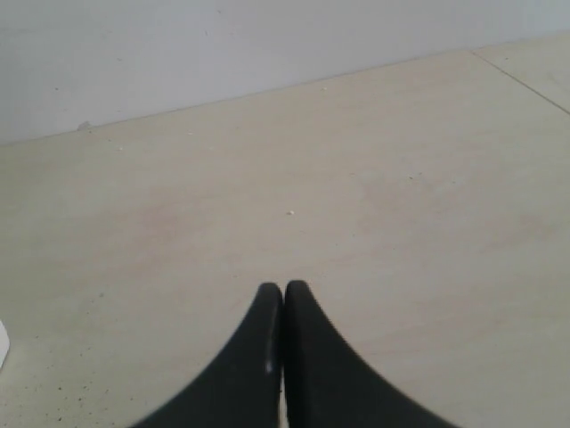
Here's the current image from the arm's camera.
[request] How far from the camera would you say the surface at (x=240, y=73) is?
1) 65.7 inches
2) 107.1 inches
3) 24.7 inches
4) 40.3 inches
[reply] 3
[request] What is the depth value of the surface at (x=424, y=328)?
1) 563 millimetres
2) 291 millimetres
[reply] 2
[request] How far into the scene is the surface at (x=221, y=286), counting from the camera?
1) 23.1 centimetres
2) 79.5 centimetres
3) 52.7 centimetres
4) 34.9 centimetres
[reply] 4
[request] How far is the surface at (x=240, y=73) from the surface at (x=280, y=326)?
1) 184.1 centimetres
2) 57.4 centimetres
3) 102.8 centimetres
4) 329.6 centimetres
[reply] 2
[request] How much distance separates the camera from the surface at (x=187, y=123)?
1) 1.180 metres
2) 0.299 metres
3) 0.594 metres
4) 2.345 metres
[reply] 3
